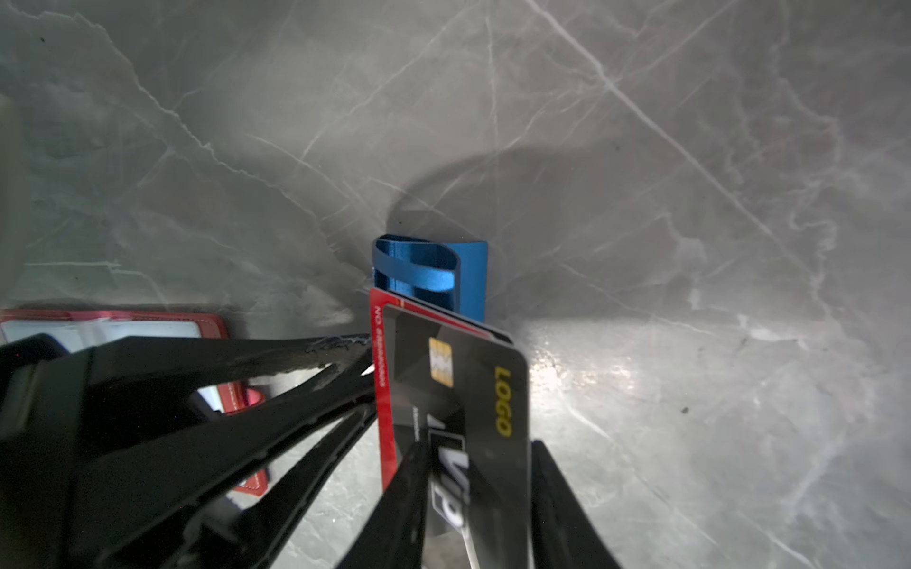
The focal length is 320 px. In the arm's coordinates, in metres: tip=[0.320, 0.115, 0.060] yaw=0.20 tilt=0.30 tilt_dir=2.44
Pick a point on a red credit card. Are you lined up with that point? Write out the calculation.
Red credit card: pixel (379, 346)
Going straight down, the gripper lands at: (470, 459)
Gap right in the picture: about -0.032 m
Gap up in the picture: about 0.027 m
Picture right, in the arm's axes = (cos(yaw), sin(yaw)) = (cos(0.20), sin(0.20)) = (0.980, 0.199)
Picture up, in the arm's axes = (-sin(yaw), cos(yaw)) = (-0.199, 0.980)
Move = gap right * picture right + gap up * picture up = -0.032 * (0.980, 0.199) + 0.027 * (-0.199, 0.980) = (-0.037, 0.020) m
Target = tip + move = (0.320, 0.115) + (-0.037, 0.020) = (0.283, 0.135) m
Distance to move = sqrt((-0.037)^2 + 0.020^2) = 0.042 m
Lined up (within 0.02 m)? 0.042 >= 0.02, so no
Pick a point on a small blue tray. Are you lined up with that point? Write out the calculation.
Small blue tray: pixel (471, 275)
Going straight down, the gripper lands at: (470, 459)
Gap right in the picture: about -0.009 m
Gap up in the picture: about 0.043 m
Picture right, in the arm's axes = (cos(yaw), sin(yaw)) = (cos(0.20), sin(0.20)) = (0.980, 0.199)
Picture up, in the arm's axes = (-sin(yaw), cos(yaw)) = (-0.199, 0.980)
Move = gap right * picture right + gap up * picture up = -0.009 * (0.980, 0.199) + 0.043 * (-0.199, 0.980) = (-0.017, 0.040) m
Target = tip + move = (0.320, 0.115) + (-0.017, 0.040) = (0.303, 0.155) m
Distance to move = sqrt((-0.017)^2 + 0.040^2) = 0.043 m
Lined up (within 0.02 m)? 0.043 >= 0.02, so no
